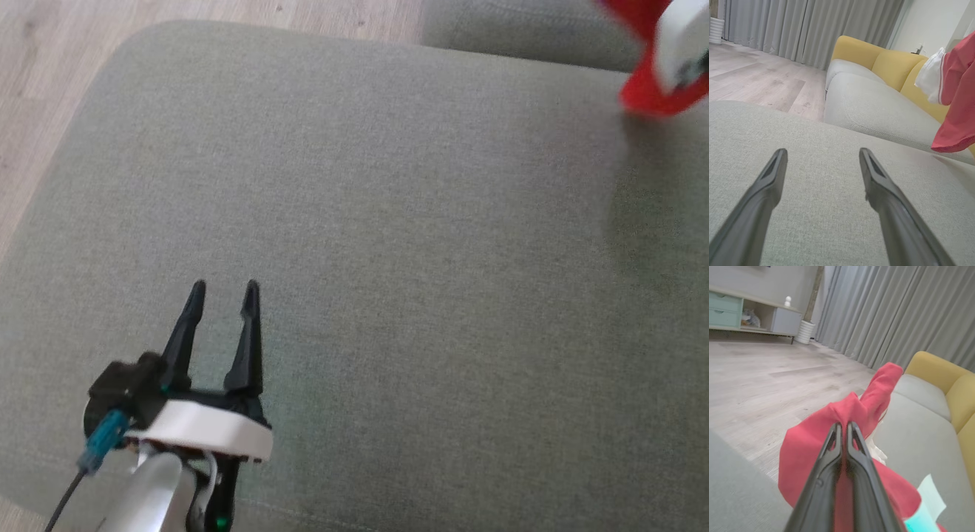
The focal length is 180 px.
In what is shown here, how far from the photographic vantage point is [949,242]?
224 millimetres

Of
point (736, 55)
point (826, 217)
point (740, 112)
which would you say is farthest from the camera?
point (736, 55)

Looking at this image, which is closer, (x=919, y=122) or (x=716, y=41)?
(x=919, y=122)

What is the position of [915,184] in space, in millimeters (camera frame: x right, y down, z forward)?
(122, 86, 309)

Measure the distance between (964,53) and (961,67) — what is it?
0.090 ft

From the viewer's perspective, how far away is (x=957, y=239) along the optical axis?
232mm

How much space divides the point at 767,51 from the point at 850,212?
3.760 metres

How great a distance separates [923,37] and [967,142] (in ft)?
7.351

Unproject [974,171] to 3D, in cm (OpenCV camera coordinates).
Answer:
(32.0, 9.4, 46.0)

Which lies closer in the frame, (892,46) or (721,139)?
(721,139)

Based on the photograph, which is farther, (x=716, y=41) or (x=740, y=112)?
(x=716, y=41)

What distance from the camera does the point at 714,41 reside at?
2.490 m

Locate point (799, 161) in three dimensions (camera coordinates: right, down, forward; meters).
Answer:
(-0.064, 0.043, 0.265)

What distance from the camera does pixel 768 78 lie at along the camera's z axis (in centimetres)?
189.5

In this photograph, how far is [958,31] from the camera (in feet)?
5.529

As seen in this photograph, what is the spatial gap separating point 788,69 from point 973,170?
256.5 cm

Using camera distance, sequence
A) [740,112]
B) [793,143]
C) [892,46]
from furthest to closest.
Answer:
[892,46]
[740,112]
[793,143]

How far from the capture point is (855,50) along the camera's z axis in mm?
2670

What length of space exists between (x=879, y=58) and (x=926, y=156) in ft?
7.872

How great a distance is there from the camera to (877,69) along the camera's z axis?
2418 mm

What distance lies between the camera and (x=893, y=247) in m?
0.064

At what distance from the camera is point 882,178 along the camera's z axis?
83 millimetres

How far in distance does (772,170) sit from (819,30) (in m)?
3.698
